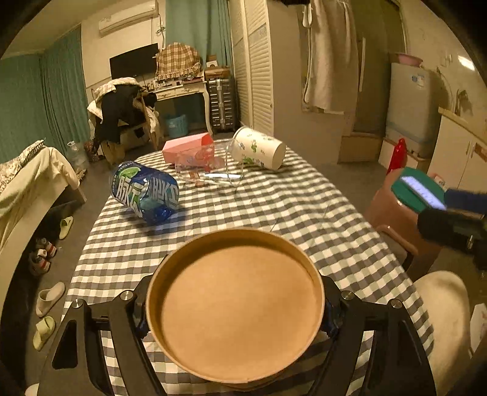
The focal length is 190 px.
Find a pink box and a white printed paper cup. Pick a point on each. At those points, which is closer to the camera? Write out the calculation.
Pink box: at (173, 146), depth ≈ 34.6 cm
White printed paper cup: at (252, 146), depth ≈ 30.6 cm
Comparison: 30.6 < 34.6
Closer: white printed paper cup
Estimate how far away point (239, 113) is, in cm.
224.4
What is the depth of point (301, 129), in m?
1.200
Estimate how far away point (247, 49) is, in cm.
134.9
